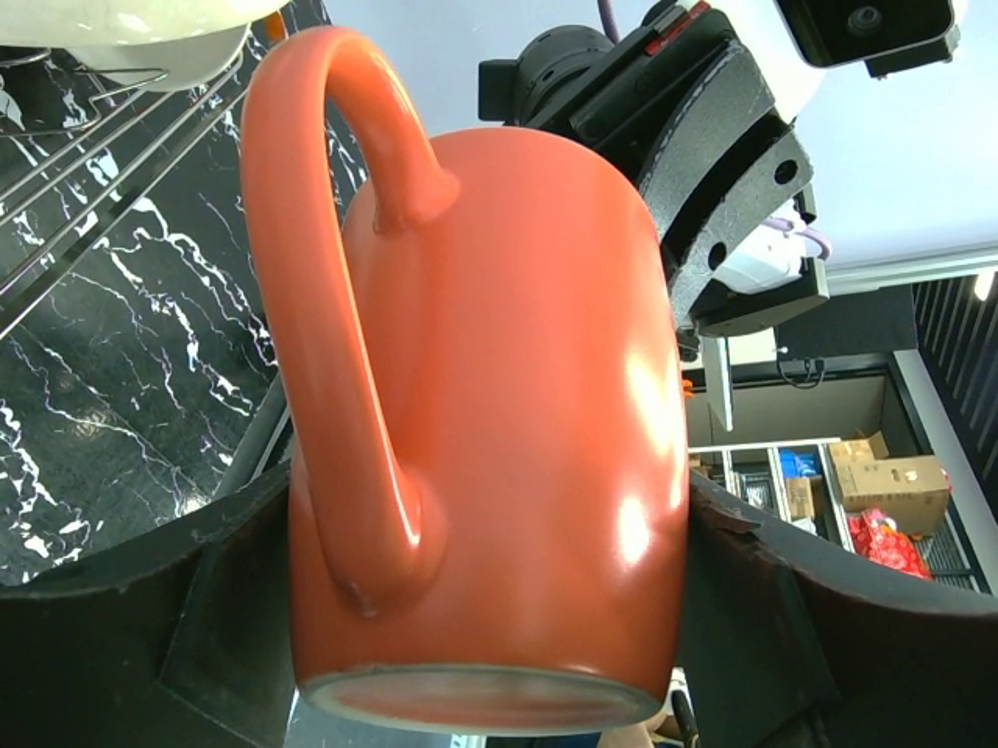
Depth-wise, along the approach, the white dish @ 192,61 lies in front of the fingers by 272mm.
The glossy orange mug is at a depth of 96mm.
In the photo, the white dish @ 192,61 is found to the left of the gripper.
